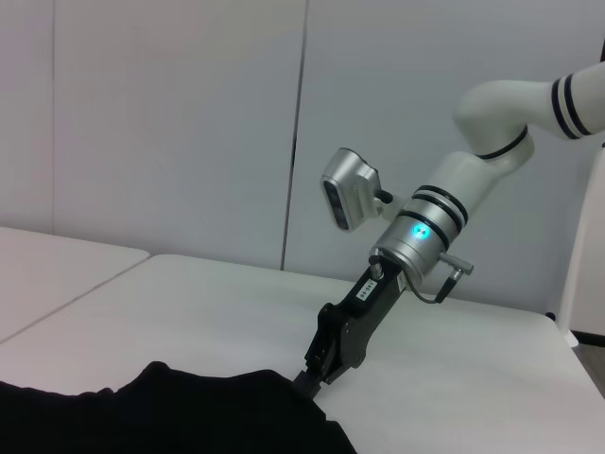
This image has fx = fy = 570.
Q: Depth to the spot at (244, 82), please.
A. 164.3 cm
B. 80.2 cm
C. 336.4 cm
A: B
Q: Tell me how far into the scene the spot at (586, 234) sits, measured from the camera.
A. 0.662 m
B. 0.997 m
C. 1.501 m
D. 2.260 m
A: D
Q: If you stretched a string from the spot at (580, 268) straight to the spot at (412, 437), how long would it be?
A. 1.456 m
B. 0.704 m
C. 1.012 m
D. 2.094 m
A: D
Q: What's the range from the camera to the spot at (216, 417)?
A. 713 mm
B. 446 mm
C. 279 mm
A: B
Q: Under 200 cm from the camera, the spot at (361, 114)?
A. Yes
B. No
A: A
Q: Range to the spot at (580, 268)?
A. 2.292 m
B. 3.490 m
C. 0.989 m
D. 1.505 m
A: A
